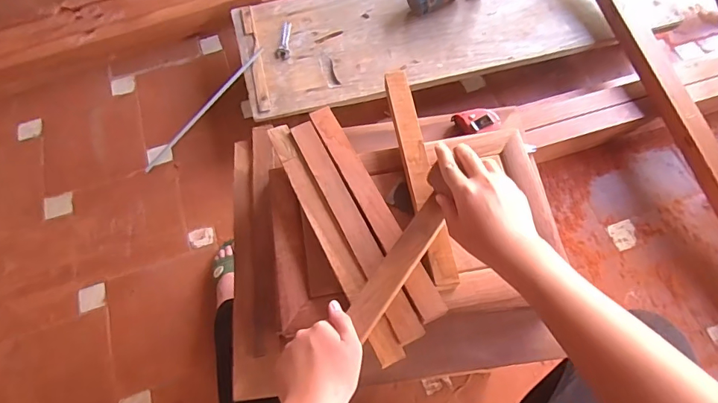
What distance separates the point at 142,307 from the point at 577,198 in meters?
1.169

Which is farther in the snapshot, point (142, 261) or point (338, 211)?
point (142, 261)

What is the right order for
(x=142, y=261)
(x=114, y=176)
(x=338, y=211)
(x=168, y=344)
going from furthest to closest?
(x=114, y=176)
(x=142, y=261)
(x=168, y=344)
(x=338, y=211)

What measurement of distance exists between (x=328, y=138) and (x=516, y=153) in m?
0.271

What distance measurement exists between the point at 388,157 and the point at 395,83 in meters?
0.115

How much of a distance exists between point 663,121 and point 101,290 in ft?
5.115

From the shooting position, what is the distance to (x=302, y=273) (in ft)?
1.921

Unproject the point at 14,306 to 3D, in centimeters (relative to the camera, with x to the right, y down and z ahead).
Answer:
(-90.5, 27.6, 116.4)

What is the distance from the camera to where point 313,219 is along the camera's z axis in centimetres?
58.3

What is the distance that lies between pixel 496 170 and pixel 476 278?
0.150 meters

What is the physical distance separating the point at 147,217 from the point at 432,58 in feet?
3.029

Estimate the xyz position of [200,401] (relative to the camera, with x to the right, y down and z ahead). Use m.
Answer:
(-0.369, 0.466, 1.033)

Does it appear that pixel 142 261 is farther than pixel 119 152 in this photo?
No

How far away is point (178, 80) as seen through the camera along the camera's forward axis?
4.703 ft

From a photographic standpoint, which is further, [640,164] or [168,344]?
[640,164]

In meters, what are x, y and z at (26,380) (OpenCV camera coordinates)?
(-0.808, 0.435, 1.077)

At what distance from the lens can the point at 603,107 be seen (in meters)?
1.219

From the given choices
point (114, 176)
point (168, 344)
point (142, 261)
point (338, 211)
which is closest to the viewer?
point (338, 211)

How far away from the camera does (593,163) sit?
1.259 m

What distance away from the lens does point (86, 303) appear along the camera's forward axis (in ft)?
3.782

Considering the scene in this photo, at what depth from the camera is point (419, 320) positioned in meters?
0.525

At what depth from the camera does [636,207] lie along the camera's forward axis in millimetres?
1200

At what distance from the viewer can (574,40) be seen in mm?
1266
